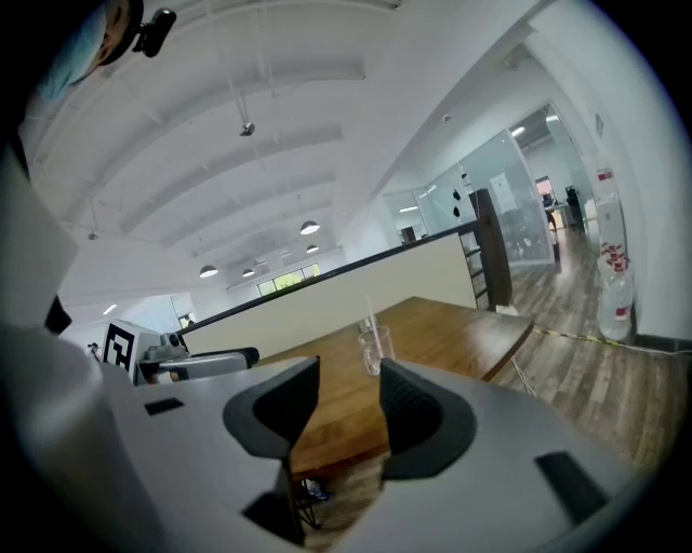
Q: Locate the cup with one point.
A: <376, 349>
